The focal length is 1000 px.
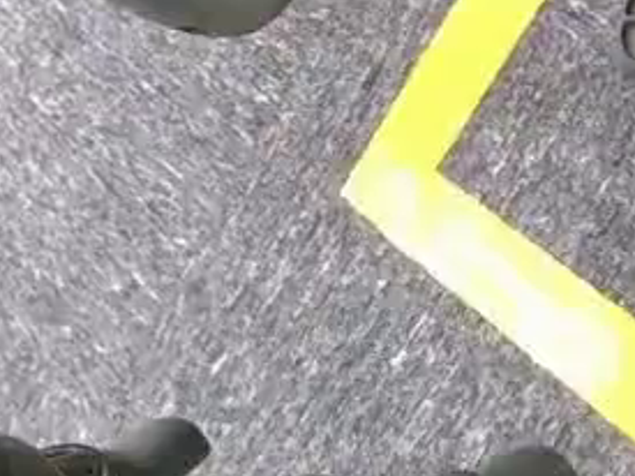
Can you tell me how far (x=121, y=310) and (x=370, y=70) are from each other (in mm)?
307

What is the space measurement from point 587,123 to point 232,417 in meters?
0.351

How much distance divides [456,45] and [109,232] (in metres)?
0.361

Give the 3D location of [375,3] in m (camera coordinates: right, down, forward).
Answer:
(0.044, -0.179, 0.764)

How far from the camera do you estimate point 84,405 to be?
2.892 ft

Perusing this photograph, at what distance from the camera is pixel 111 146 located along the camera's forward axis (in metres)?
0.908

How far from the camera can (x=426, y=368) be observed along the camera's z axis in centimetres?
69.5

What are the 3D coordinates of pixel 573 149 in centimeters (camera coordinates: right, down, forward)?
(16.7, -5.8, 65.4)

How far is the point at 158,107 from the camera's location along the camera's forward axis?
0.882 meters

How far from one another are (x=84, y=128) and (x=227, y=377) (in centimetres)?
29.3

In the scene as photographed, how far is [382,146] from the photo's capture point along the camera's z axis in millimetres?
741

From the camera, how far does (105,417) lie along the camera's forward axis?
865mm

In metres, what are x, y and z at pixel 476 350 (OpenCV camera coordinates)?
(0.107, 0.075, 0.674)

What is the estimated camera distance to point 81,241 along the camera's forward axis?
0.914 m

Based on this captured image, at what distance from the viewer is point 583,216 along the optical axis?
0.644 m

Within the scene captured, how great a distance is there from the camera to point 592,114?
0.649 m

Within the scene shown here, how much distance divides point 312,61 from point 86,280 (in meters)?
0.294

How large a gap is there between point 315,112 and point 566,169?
0.215 metres
